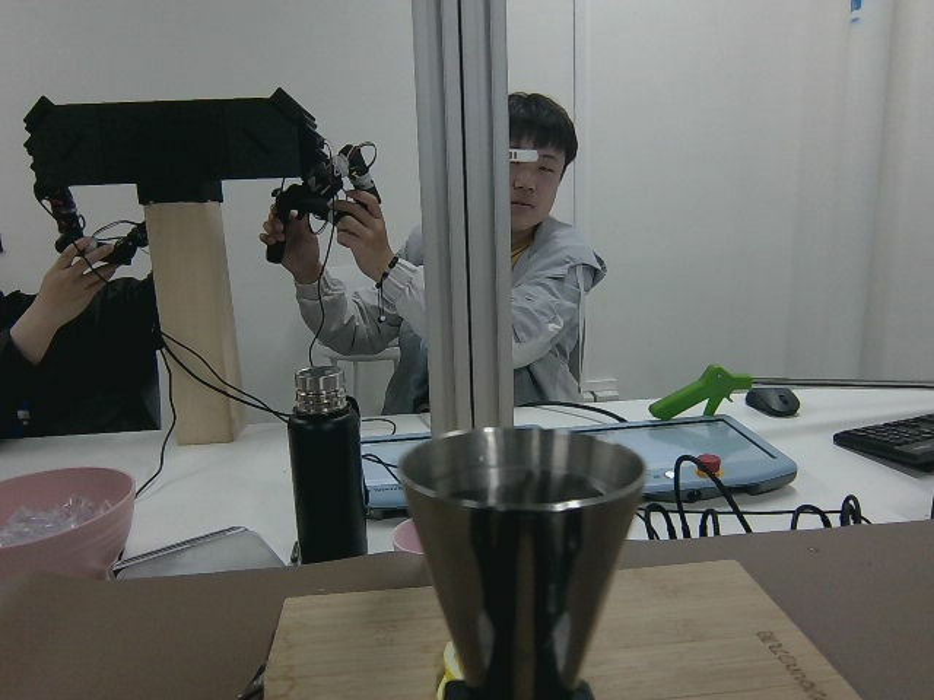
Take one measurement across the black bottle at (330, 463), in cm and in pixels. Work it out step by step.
True span ≈ 6.7 cm
Opposite edges: (293, 466), (361, 462)
Span in pixels = sqrt((361 - 293)^2 + (466 - 462)^2) = 68 px
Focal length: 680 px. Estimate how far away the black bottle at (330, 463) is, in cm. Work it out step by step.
Depth = focal length * true span / span in pixels = 680 * 6.7 / 68 = 67.0 cm
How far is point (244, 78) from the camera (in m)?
2.224
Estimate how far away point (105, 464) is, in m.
1.060
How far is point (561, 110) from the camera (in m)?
1.332
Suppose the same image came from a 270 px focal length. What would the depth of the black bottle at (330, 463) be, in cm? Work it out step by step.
Depth = focal length * true span / span in pixels = 270 * 6.7 / 68 = 26.6 cm
